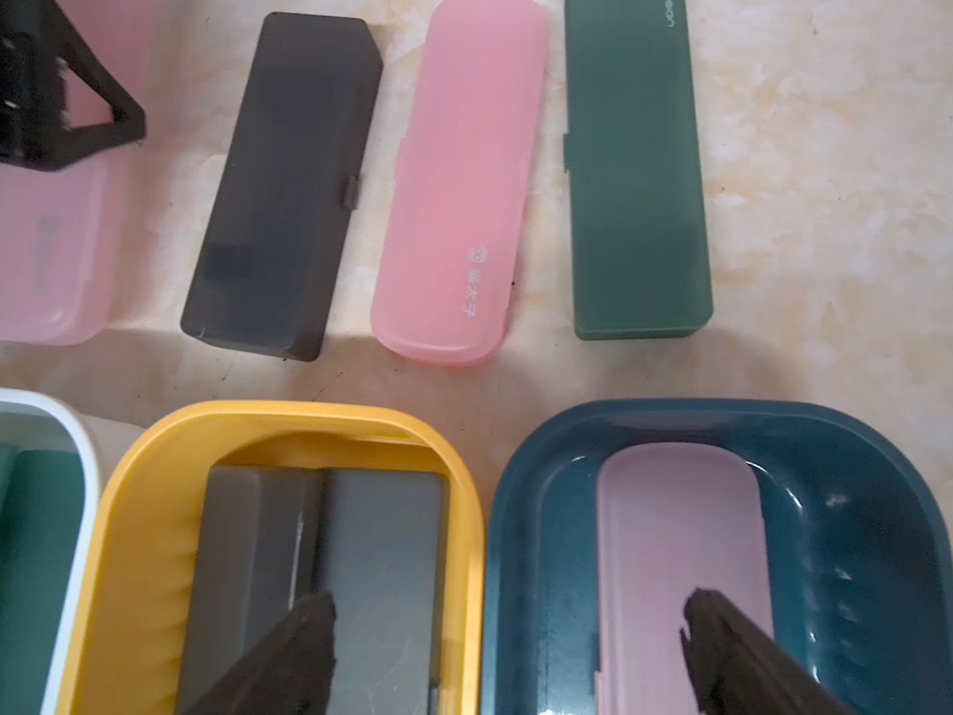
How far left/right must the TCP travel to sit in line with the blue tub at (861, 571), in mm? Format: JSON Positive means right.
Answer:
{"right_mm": 148}
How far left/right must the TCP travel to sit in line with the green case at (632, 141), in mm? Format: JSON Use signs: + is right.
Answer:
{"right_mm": 66}
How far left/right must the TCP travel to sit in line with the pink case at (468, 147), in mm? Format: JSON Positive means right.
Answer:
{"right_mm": -28}
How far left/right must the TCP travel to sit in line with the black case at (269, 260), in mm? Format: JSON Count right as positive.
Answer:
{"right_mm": -140}
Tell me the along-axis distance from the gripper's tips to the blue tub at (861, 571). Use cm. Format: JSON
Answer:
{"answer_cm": 7.3}
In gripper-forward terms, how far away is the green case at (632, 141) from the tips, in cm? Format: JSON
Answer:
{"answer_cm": 21.5}
